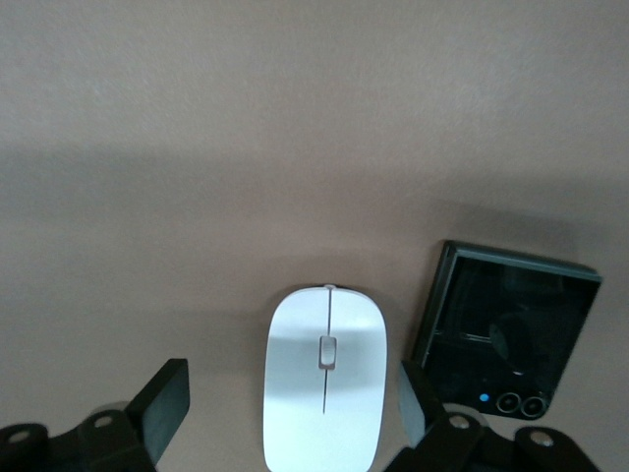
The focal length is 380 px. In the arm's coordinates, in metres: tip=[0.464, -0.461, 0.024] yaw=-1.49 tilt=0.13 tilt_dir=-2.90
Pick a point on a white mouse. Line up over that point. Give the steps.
White mouse: pixel (325, 387)
Where the gripper would land: (294, 371)
Error right in the picture ≈ 0.014 m
Error up in the picture ≈ -0.008 m
Picture right, in the arm's axes = (cos(yaw), sin(yaw)) = (cos(-1.49), sin(-1.49)) = (0.081, -0.997)
Picture up, in the arm's axes = (-sin(yaw), cos(yaw)) = (0.997, 0.081)
Move = error right · picture right + error up · picture up = 0.014 · (0.081, -0.997) + (-0.008) · (0.997, 0.081) = (-0.007, -0.015) m
Target = tip + move = (0.464, -0.461) + (-0.007, -0.015) = (0.457, -0.476) m
Distance to move = √((-0.007)² + (-0.015)²) = 0.017 m
Lined up before moving (within 0.02 m)? 0.017 < 0.02, so yes
